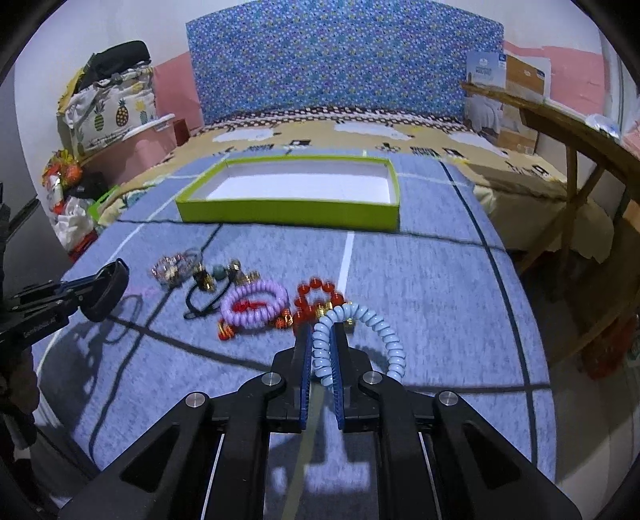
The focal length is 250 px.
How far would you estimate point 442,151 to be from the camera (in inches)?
27.80

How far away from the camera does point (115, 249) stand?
26.7 cm

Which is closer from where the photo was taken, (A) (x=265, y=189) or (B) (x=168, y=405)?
(B) (x=168, y=405)

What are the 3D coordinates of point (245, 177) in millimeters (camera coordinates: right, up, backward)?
(-124, 156, -389)

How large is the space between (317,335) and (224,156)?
527 millimetres

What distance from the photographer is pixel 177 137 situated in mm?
1127

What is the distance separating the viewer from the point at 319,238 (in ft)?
0.824

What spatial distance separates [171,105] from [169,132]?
487 mm

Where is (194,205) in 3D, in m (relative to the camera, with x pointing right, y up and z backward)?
(-0.156, 0.079, -0.275)

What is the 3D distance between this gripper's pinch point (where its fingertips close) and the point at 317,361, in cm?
1.6

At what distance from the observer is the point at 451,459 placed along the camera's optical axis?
0.041 meters

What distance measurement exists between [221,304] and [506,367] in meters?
0.225

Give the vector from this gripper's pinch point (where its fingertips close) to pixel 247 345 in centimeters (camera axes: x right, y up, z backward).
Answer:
(-5.2, -1.8, -3.6)

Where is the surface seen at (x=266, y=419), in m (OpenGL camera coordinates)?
(-0.015, -0.043, -0.060)

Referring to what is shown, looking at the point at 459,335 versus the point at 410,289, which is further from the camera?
the point at 410,289

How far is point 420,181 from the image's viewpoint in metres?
0.347

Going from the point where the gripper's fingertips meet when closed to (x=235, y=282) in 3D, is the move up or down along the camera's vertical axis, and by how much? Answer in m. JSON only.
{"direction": "up", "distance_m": 0.024}

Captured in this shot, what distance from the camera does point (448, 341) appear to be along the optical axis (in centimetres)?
15.7

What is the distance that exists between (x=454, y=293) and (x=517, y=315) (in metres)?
0.068

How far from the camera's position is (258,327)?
0.178m

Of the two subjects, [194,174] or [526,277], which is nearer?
[194,174]

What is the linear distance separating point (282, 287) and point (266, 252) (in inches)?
2.42

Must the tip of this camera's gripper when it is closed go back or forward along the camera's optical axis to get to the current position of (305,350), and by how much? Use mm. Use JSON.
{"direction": "back", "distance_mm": 36}

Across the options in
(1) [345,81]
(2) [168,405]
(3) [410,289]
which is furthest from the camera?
(1) [345,81]

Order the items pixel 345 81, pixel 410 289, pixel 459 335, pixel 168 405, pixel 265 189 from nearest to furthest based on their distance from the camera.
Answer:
pixel 168 405, pixel 459 335, pixel 410 289, pixel 265 189, pixel 345 81

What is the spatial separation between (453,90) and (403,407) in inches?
64.99

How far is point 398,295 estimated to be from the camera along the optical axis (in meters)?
0.192
